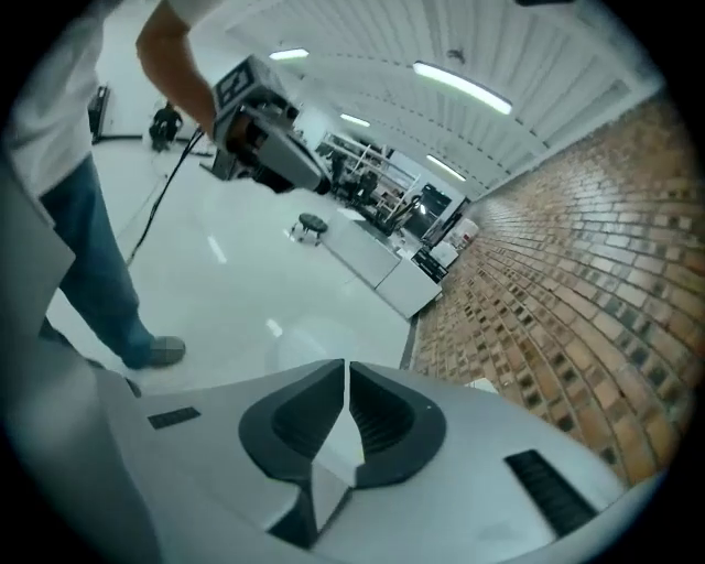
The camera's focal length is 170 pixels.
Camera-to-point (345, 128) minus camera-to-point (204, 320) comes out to 392 centimetres.
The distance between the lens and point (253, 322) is 83 centimetres.
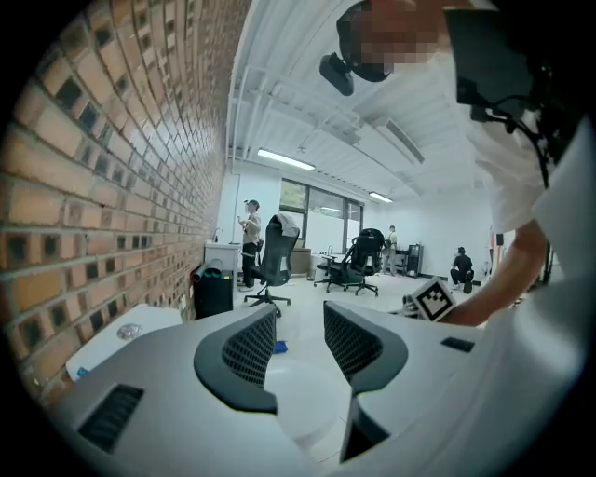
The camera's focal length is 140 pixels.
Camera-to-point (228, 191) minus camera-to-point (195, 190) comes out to 193 centimetres.
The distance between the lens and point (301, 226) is 400 centimetres.
